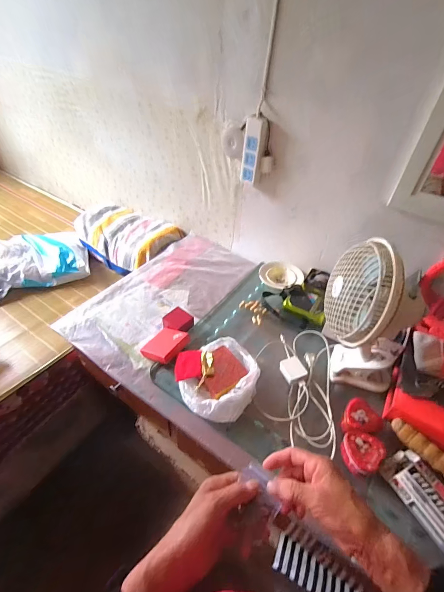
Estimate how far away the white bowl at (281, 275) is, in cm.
96.8
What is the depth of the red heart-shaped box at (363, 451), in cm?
57.6
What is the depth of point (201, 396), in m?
0.648
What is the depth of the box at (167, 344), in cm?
75.1
